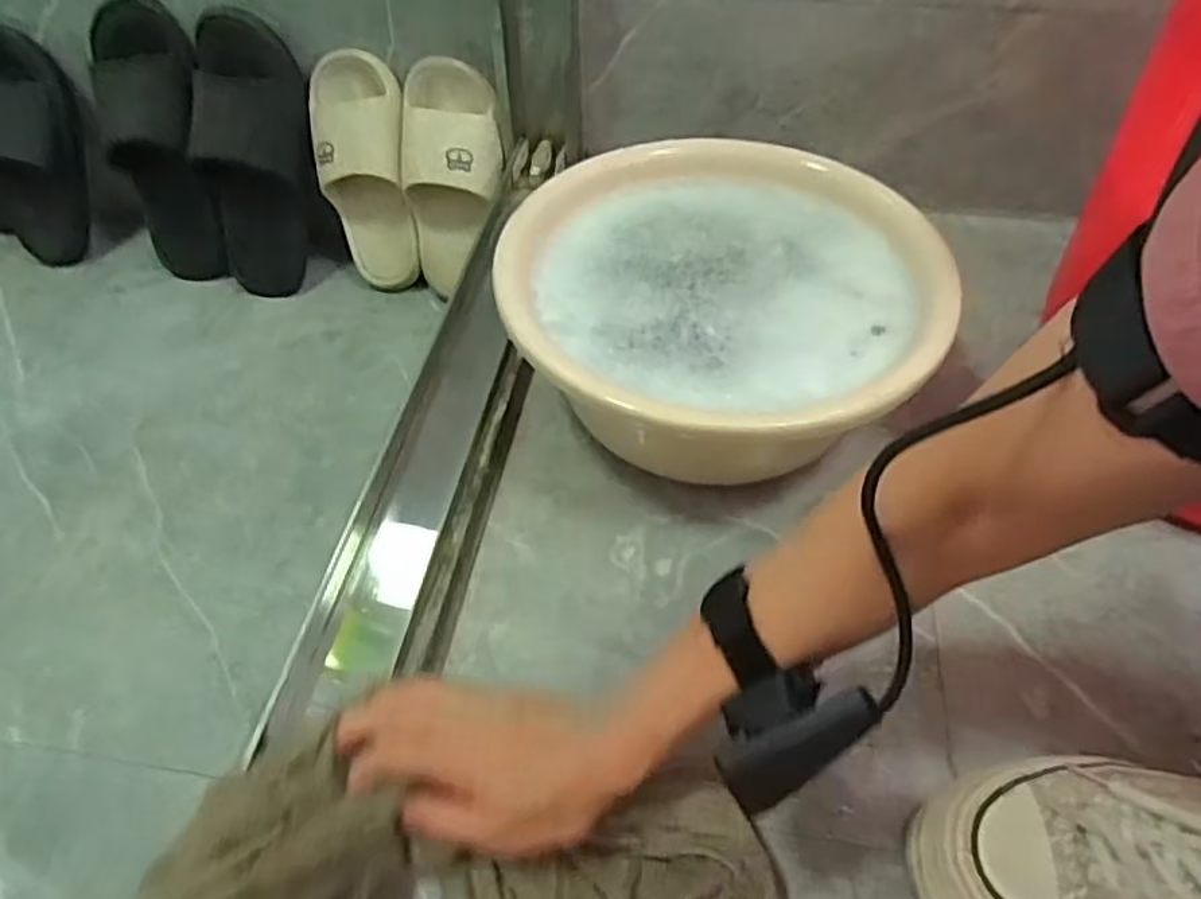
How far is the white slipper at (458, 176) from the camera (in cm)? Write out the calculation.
Edge pixels: (447, 56), (447, 298)
Real size parallel to the image plane: about 23.6 cm
Size in pixels = 298 - 56 = 242 px
Focal length: about 800 px
Distance = focal length * real size / size in pixels = 800 * 23.6 / 242 = 78.0 cm
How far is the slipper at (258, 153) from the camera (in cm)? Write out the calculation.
Edge pixels: (249, 14), (249, 292)
Real size parallel to the image plane: about 27.2 cm
Size in pixels = 292 - 14 = 278 px
Distance = focal length * real size / size in pixels = 800 * 27.2 / 278 = 78.3 cm
